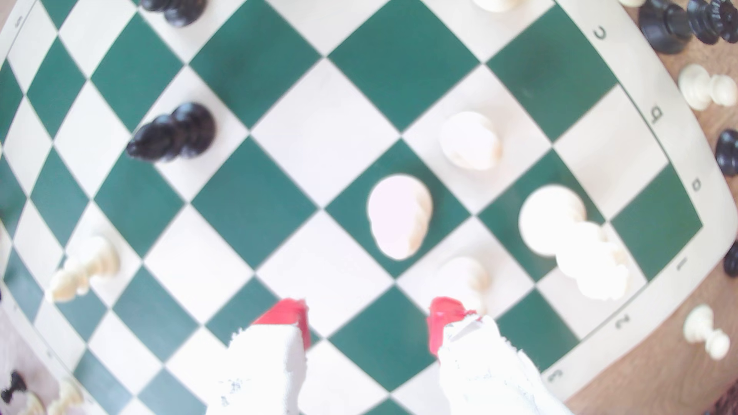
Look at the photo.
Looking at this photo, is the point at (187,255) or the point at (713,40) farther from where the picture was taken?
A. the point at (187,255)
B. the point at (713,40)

A

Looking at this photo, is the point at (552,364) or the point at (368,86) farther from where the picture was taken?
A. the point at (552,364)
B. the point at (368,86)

A

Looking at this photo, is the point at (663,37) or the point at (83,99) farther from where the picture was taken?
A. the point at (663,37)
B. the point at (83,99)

B

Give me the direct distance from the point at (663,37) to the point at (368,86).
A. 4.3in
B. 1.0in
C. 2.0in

A

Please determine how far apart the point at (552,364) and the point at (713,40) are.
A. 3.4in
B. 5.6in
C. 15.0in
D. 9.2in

B

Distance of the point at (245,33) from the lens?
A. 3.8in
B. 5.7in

B

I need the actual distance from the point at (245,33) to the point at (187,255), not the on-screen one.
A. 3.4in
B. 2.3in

A

